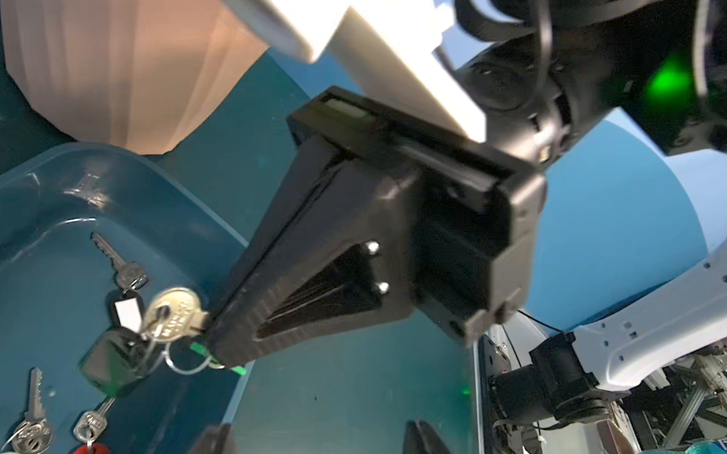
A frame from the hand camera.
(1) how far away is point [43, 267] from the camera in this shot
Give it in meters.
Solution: Roughly 0.213 m.
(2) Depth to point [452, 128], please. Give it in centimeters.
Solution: It's about 12.3 cm away.
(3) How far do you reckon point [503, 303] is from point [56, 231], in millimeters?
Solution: About 267 mm apart.
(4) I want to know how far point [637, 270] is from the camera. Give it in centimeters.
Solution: Maybe 70.5 cm.
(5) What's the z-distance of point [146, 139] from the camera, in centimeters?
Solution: Looks like 28.0 cm.
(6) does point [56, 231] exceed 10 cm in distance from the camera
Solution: yep
